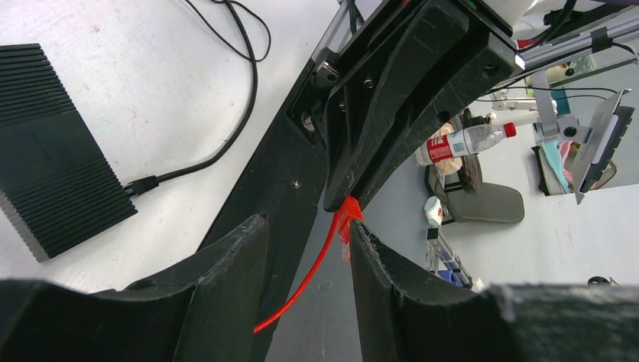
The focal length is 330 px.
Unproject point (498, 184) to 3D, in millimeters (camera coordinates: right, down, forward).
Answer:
(1324, 28, 2434)

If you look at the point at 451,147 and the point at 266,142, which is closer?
the point at 266,142

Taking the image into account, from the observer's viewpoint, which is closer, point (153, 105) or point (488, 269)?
point (153, 105)

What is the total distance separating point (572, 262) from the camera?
2.062 meters

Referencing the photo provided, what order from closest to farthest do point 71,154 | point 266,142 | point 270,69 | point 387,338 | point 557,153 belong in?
1. point 387,338
2. point 71,154
3. point 266,142
4. point 270,69
5. point 557,153

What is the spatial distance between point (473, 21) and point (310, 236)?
35.3 cm

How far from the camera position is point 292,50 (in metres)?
0.521

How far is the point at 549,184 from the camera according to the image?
2346 mm

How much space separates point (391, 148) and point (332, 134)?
4.7 cm

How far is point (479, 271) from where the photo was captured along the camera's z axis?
7.734 feet

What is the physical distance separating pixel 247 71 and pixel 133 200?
0.745 ft

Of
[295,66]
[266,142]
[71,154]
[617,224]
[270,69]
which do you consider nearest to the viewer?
[71,154]

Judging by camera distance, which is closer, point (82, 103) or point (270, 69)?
point (82, 103)

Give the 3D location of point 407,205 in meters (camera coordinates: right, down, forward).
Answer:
(0.201, 0.056, 0.754)

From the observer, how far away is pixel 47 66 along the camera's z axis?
236mm

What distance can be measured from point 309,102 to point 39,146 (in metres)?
0.353

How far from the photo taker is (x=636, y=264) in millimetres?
1886

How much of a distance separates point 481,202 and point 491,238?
0.299 metres

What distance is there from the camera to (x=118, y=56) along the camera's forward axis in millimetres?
304

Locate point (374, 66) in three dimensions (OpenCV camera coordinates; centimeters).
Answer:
(3.1, -6.5, 18.9)

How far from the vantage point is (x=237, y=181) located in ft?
1.266

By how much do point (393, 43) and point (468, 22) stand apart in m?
0.038

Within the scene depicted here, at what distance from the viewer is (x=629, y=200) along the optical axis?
204.3 cm
